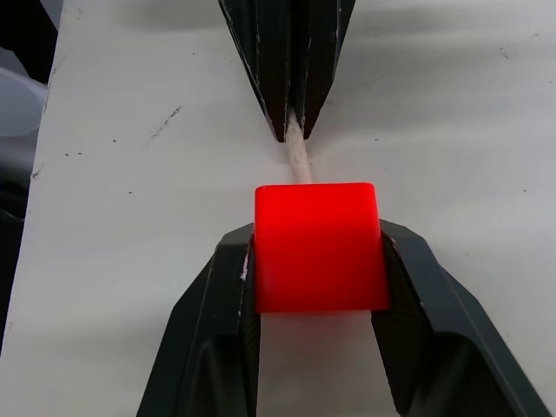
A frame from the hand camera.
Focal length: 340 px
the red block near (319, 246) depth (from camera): 7.6 cm
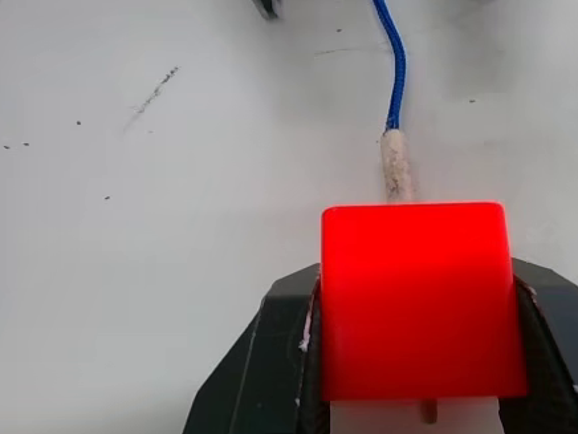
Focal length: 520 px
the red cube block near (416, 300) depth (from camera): 7.7 cm
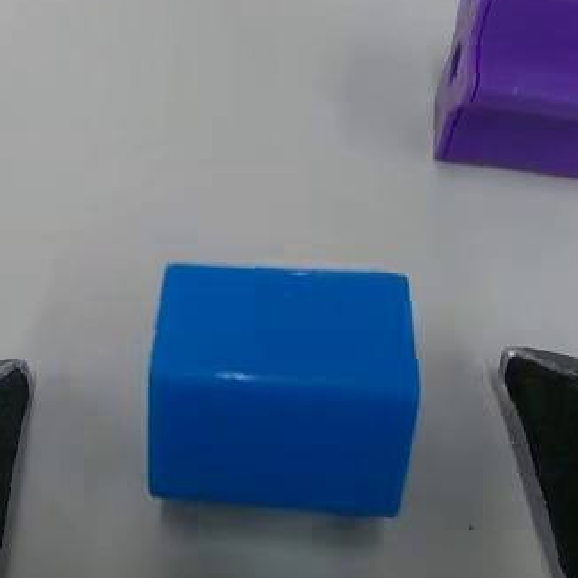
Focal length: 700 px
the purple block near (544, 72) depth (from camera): 11.4 cm
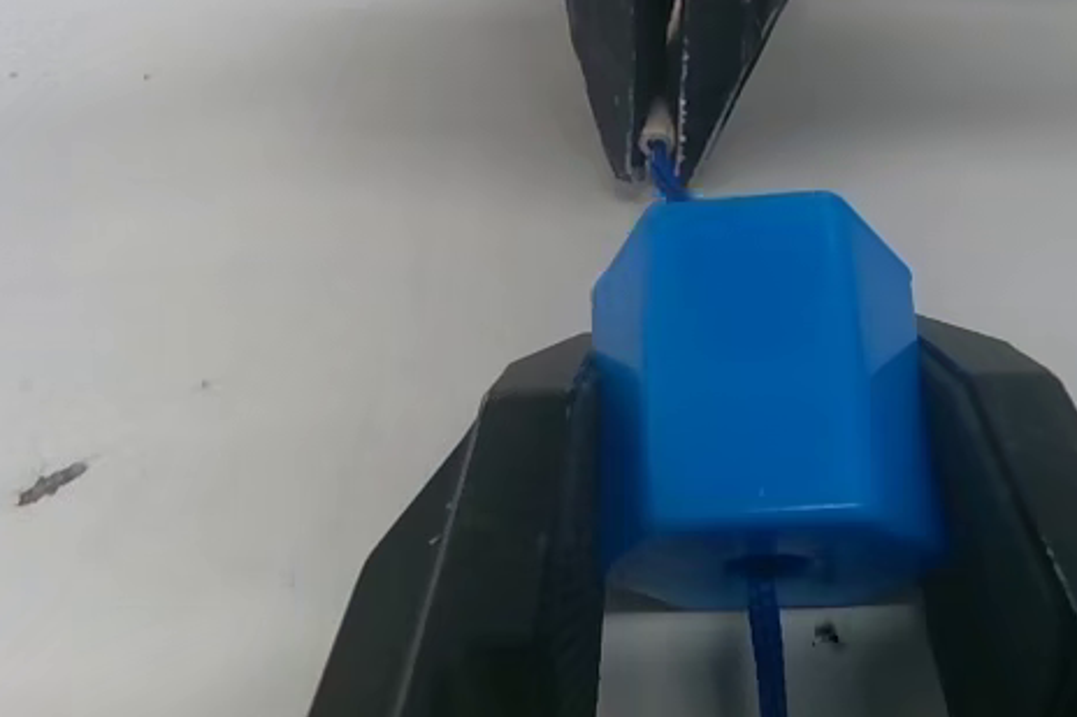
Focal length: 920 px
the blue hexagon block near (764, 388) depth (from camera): 7.5 cm
